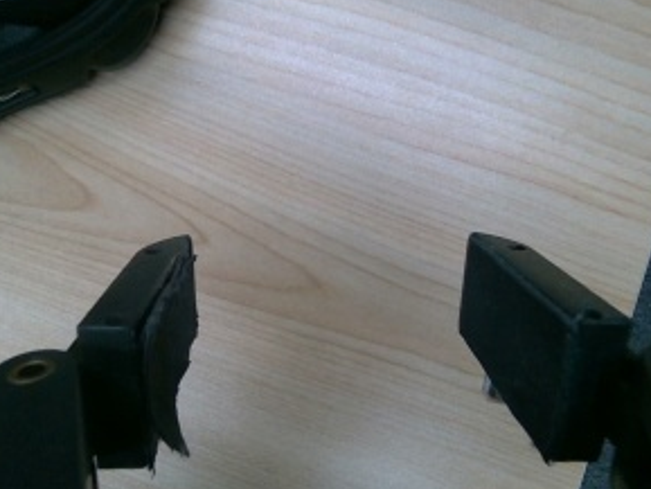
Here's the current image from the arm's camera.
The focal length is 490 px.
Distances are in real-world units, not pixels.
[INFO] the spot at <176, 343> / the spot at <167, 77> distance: 10.8 cm
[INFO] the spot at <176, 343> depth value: 8.2 cm
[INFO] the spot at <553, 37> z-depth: 17.1 cm
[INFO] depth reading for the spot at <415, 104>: 16.5 cm
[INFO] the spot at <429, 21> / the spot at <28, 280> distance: 15.8 cm
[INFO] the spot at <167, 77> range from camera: 15.8 cm
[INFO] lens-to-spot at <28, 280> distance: 15.0 cm
